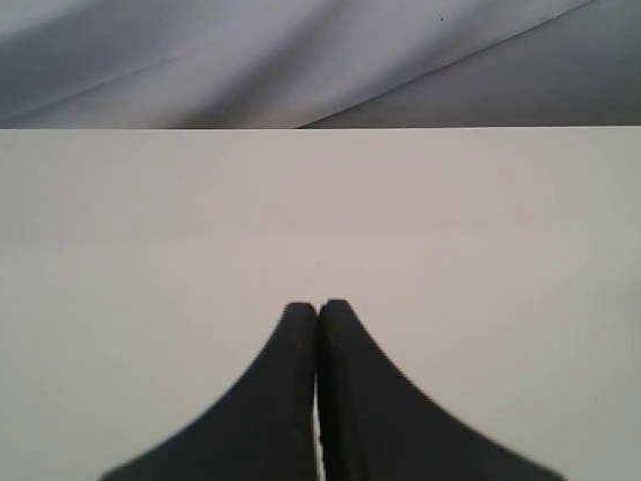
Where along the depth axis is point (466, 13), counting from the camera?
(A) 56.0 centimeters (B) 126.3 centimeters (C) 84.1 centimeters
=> (C) 84.1 centimeters
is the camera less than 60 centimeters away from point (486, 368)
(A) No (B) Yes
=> (B) Yes
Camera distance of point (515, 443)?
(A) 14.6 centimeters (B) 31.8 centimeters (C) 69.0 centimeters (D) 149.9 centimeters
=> (B) 31.8 centimeters
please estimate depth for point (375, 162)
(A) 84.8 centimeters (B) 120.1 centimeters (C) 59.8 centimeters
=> (C) 59.8 centimeters
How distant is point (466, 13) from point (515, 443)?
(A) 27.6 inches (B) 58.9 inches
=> (A) 27.6 inches
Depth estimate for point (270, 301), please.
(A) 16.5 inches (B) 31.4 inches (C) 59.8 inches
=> (A) 16.5 inches
